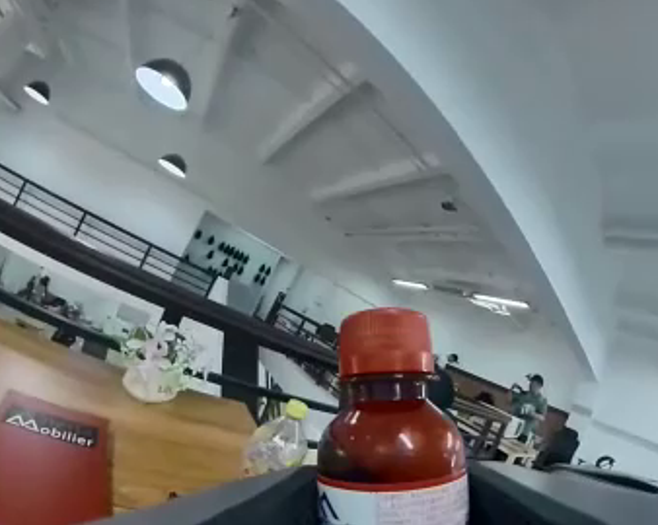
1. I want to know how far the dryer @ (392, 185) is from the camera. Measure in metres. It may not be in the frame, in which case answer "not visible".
not visible
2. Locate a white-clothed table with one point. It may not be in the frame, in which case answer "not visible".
not visible
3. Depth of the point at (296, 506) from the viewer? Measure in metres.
0.06 m
